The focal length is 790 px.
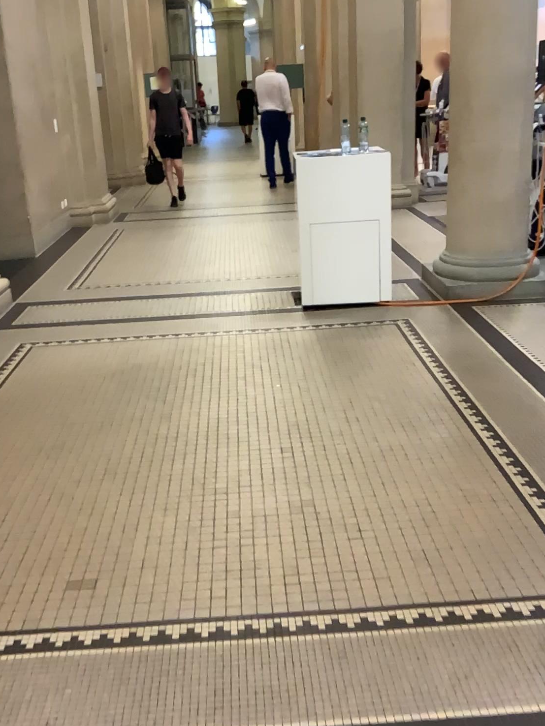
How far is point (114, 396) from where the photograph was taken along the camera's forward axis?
153 inches

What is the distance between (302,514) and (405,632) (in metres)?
0.67

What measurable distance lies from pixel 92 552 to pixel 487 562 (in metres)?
1.25

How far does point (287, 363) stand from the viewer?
4.24 m

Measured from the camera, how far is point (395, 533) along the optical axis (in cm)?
263

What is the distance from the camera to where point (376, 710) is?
1912 millimetres

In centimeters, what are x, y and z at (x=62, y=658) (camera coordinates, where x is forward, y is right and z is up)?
(212, -56, -78)

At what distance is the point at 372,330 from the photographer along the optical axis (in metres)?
4.70

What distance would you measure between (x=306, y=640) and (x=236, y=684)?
240 mm

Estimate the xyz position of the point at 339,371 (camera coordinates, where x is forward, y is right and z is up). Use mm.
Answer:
(4094, 346, -41)

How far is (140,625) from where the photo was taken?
7.35 ft

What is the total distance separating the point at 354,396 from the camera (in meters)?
3.75

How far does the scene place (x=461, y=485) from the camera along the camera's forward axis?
291cm

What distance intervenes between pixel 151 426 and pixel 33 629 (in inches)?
54.7

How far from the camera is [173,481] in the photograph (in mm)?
3041

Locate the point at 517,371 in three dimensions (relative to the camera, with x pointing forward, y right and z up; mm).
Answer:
(3962, 1211, -38)
